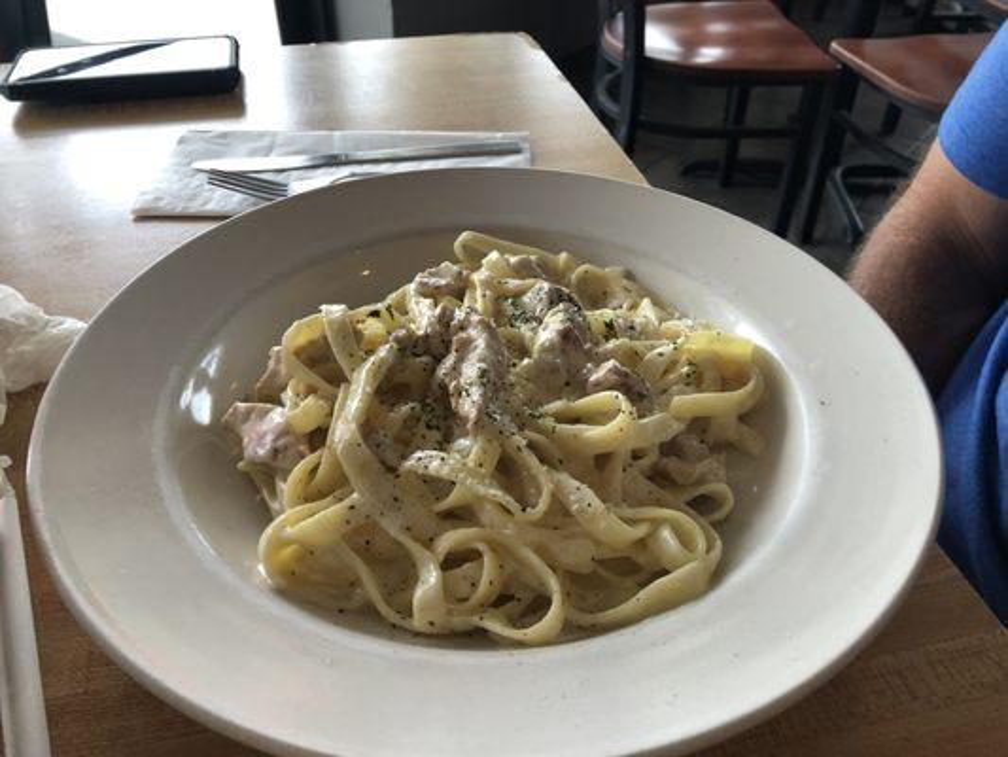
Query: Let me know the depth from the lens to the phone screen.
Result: 927 millimetres
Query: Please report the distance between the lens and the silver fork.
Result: 802 millimetres
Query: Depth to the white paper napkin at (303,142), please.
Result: 850 millimetres
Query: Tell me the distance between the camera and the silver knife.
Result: 831 millimetres
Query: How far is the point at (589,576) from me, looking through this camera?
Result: 609 millimetres
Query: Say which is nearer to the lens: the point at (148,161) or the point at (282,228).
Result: the point at (282,228)
